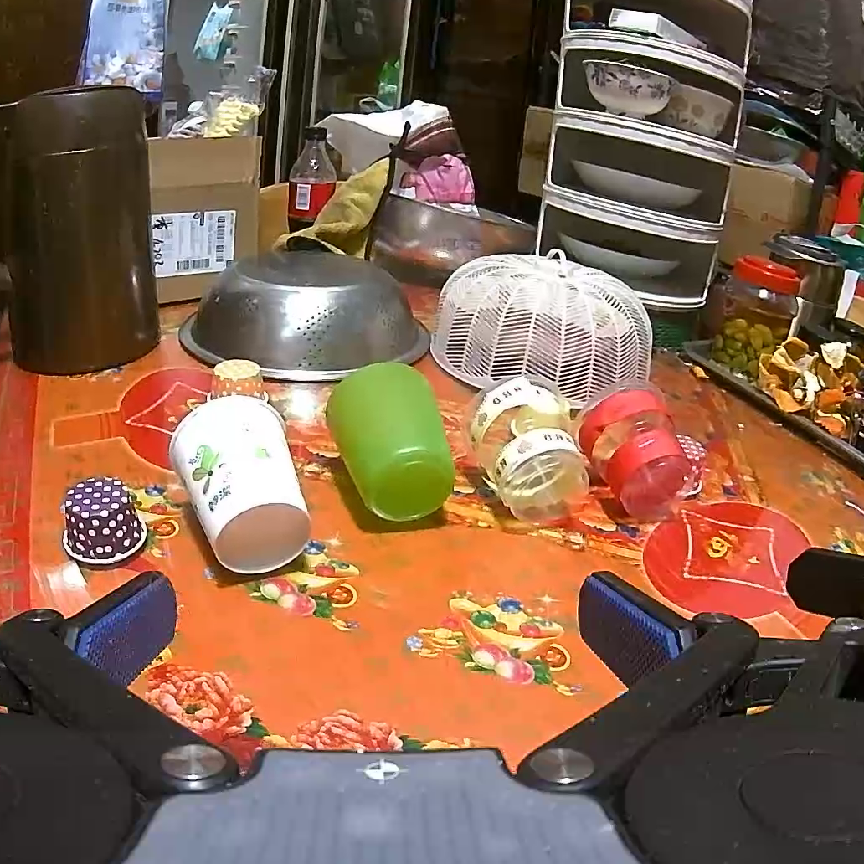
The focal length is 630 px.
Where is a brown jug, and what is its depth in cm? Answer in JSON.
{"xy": [75, 227], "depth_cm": 47.2}
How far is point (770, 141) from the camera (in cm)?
82.8
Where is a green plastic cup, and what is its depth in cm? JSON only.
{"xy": [389, 450], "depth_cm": 34.6}
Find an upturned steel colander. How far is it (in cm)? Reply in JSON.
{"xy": [306, 319], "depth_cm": 55.1}
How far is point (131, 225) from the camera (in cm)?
51.2
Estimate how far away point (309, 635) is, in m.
0.292
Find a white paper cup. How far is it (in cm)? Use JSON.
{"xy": [239, 482], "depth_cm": 30.1}
